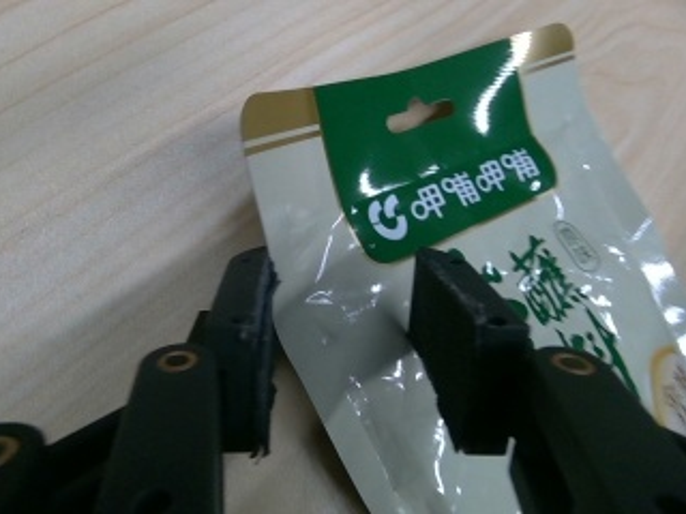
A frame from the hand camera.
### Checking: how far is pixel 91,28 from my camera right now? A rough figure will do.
Around 5 in

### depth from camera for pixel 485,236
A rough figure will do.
Around 5 in

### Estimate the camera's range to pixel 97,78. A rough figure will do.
Around 4 in

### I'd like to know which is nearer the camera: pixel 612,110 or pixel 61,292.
Pixel 61,292

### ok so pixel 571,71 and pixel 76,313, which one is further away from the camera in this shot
Pixel 571,71

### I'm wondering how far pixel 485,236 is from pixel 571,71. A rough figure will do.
Around 3 in

